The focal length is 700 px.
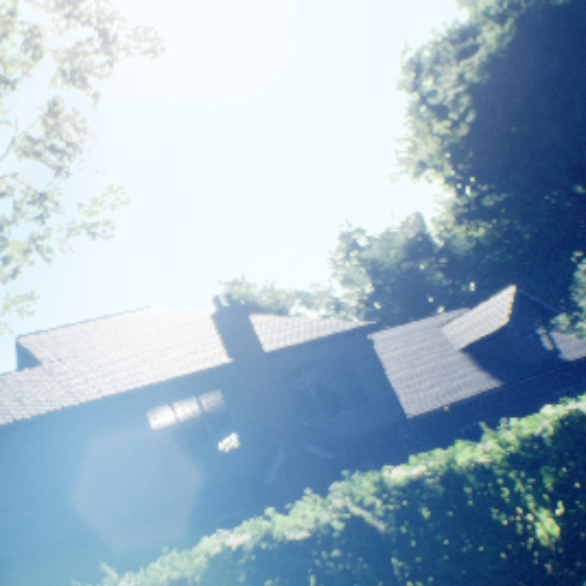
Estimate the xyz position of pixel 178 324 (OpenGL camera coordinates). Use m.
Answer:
(-4.39, -1.27, -25.75)

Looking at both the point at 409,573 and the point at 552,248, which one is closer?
the point at 409,573

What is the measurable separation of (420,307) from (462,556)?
65628 mm

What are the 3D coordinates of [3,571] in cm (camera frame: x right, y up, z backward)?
(-743, -724, -1633)

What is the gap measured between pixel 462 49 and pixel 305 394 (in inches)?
1258

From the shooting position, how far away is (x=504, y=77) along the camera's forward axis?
47.4 meters

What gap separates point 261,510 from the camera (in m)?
20.8

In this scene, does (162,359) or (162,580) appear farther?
(162,359)

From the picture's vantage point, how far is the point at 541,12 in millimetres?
49228

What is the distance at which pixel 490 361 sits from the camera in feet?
97.0

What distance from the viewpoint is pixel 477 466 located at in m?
12.6

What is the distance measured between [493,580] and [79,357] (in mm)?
15091

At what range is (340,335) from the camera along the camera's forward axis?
2465cm

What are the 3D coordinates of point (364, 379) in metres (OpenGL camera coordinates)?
(2.19, -3.09, -24.86)

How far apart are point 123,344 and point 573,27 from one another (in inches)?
1429

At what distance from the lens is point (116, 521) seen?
1842 cm

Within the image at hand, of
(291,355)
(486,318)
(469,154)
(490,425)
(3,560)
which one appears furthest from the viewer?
(469,154)

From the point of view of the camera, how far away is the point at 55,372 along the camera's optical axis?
21258 mm

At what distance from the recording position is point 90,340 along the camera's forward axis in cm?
2419

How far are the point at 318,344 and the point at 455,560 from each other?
13.4 m

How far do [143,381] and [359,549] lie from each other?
11490 mm

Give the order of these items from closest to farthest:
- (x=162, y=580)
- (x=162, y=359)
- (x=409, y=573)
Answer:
(x=162, y=580) < (x=409, y=573) < (x=162, y=359)

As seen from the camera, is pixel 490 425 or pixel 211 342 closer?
pixel 211 342
